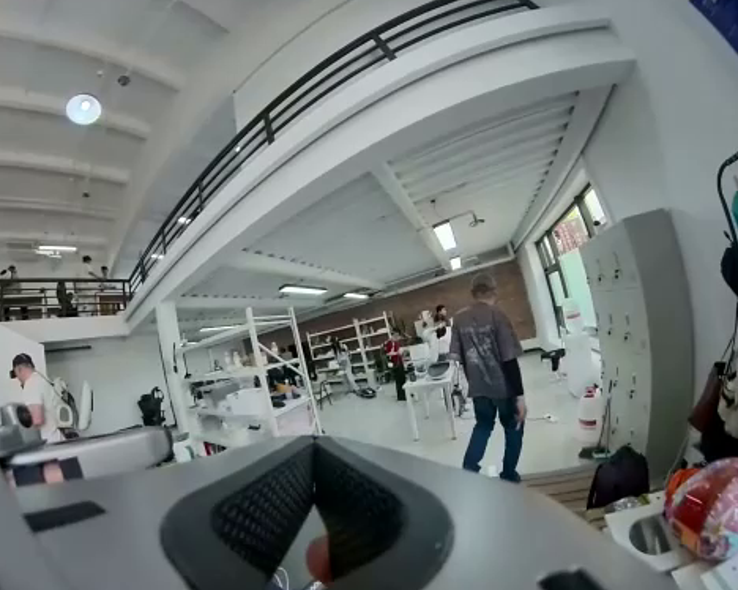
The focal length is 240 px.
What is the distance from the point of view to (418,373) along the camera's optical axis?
3261 mm

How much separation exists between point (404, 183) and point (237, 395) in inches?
106.26

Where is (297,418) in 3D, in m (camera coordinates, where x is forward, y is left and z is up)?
(2.122, 0.692, -1.254)

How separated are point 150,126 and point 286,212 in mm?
4995

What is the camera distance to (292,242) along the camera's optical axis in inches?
118.99

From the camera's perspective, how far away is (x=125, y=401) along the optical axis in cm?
357.3

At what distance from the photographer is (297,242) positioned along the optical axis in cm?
306.0

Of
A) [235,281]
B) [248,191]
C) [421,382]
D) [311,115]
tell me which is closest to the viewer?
[311,115]

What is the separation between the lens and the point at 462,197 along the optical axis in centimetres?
305.8

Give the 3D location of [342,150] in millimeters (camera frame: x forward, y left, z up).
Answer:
(1500, 143, 978)

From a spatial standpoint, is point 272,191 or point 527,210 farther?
point 527,210

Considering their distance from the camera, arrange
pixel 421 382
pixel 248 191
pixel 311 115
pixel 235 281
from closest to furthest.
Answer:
pixel 311 115 < pixel 248 191 < pixel 421 382 < pixel 235 281

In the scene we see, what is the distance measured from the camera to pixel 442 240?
131.34 inches

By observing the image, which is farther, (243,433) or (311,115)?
(243,433)

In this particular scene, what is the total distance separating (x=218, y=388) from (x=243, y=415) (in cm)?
65.9

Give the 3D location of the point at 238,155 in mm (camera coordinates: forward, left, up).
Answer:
(2219, 1366, 1604)

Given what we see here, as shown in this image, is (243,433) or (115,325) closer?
(243,433)

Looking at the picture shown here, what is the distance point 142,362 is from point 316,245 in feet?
18.807

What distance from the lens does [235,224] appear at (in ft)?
6.301

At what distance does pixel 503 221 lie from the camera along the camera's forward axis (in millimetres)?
4253

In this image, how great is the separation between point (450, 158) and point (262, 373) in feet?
8.670

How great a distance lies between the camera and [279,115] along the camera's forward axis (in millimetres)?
1973

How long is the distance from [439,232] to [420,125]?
1.769 meters
